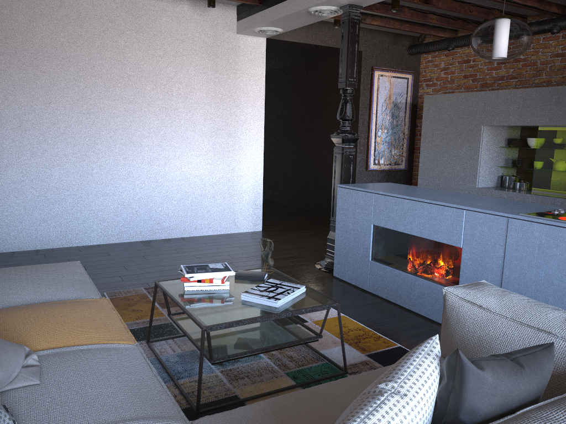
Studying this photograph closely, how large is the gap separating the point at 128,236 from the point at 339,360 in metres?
3.52

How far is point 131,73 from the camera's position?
5293 millimetres

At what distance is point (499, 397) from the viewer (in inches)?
45.8

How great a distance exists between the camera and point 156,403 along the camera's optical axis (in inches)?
63.5

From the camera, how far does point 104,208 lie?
5378 millimetres

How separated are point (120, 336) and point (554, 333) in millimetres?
1699

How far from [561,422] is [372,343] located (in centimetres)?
196

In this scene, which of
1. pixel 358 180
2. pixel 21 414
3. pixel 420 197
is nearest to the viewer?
pixel 21 414

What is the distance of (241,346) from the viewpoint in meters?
2.48

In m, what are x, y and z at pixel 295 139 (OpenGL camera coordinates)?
(0.22, 1.29, -8.40)

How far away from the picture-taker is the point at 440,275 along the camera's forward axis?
3.35 meters

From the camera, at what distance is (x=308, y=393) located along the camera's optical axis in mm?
1712

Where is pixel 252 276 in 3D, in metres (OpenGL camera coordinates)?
(-0.18, -0.36, -2.88)

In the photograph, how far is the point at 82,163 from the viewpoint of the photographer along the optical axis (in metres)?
5.19

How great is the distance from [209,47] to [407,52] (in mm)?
3087

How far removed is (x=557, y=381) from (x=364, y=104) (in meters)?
5.76

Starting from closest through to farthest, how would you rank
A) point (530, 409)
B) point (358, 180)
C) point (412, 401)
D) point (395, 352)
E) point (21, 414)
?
1. point (412, 401)
2. point (530, 409)
3. point (21, 414)
4. point (395, 352)
5. point (358, 180)

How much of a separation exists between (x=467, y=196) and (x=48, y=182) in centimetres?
405

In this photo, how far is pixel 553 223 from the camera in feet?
8.60

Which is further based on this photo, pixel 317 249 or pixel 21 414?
pixel 317 249

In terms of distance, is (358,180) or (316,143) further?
(316,143)

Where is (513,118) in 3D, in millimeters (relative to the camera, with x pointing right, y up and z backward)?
(2494, 1047, -5298)

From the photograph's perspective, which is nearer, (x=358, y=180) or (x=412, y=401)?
(x=412, y=401)
